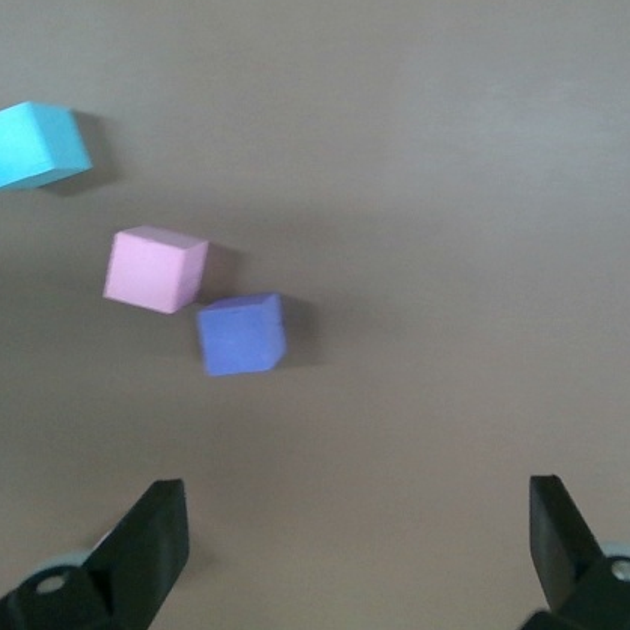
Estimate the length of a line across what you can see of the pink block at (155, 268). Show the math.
Physical span ≈ 7.9 cm
Endpoints: (110, 257), (200, 280)
Span in pixels = √((200 − 110)² + (280 − 257)²) = 93 px
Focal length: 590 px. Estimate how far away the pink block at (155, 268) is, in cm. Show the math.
Distance from the camera = focal length × physical span ÷ span in pixels = 590 × 7.9 ÷ 93 = 50.1 cm
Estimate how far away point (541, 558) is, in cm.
13.4
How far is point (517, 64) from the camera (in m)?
0.520
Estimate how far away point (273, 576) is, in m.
0.621
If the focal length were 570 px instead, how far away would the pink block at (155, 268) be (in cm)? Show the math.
Distance from the camera = focal length × physical span ÷ span in pixels = 570 × 7.9 ÷ 93 = 48.4 cm
